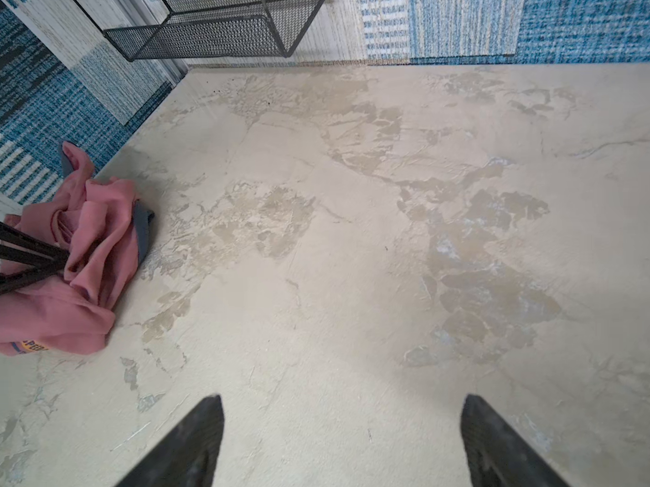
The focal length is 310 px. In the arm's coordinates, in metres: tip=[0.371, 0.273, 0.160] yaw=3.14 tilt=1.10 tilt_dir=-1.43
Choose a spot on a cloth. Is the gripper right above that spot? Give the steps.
Cloth: at (98, 257)
Where the gripper would land: (398, 448)
Error right in the image ~ -0.284 m
Error up in the image ~ 0.163 m
Image right, in the arm's axes = (cos(yaw), sin(yaw)) = (cos(3.14), sin(3.14)) = (-1.000, 0.002)
Image up, in the arm's axes = (-sin(yaw), cos(yaw)) = (-0.002, -1.000)
Move = error right * image right + error up * image up = -0.284 * (-1.000, 0.002) + 0.163 * (-0.002, -1.000) = (0.284, -0.164) m
Goal = tip + move = (0.371, 0.273) + (0.284, -0.164) = (0.655, 0.109) m
Length of the move = sqrt(0.284**2 + (-0.164)**2) = 0.328 m
Lined up (within 0.02 m)? 0.328 >= 0.02, so no
